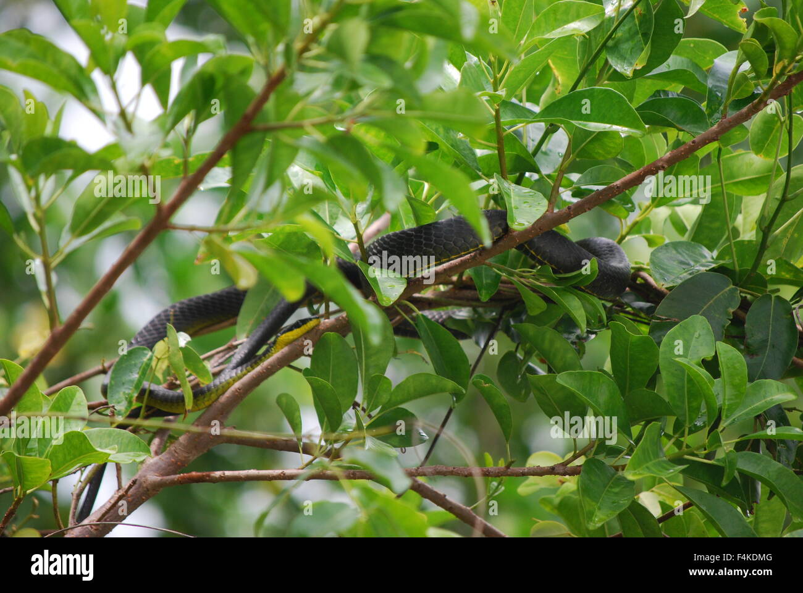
depth from camera for the leaf stem at (726,208)
In mm, please. 732 mm.
distance from camera to the green leaf at (594,110)? In mm, please. 667 mm.
the depth at the tree branch at (455,509)? In mm, please. 641 mm.
Is the spot at (115,0) farther from the camera than the spot at (728,198), or is it the other way around? The spot at (728,198).
